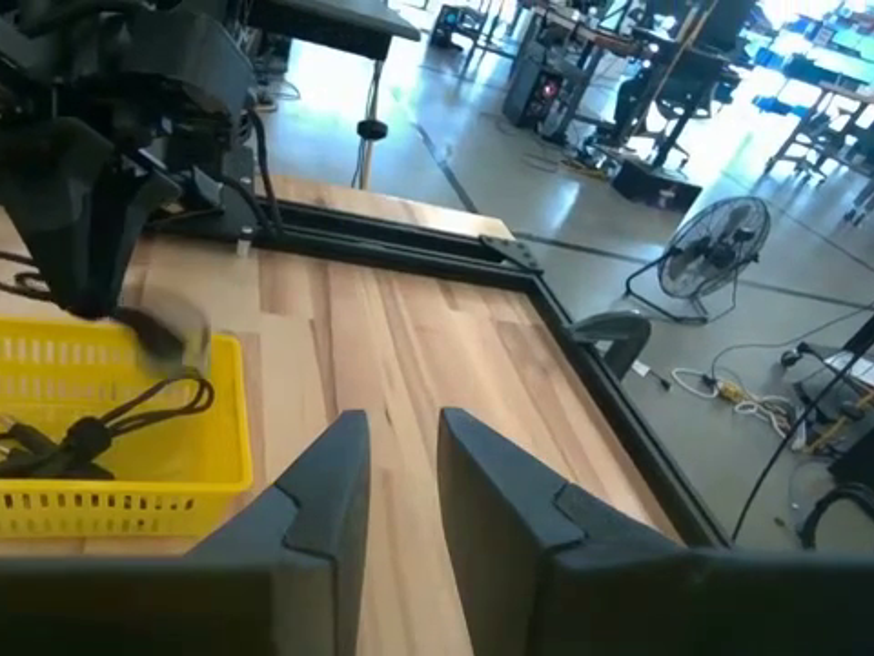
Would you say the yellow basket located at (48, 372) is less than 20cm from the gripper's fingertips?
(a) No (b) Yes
a
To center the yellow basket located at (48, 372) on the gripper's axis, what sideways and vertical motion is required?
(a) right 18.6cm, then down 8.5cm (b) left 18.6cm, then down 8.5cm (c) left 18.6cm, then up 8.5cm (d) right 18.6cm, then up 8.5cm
b
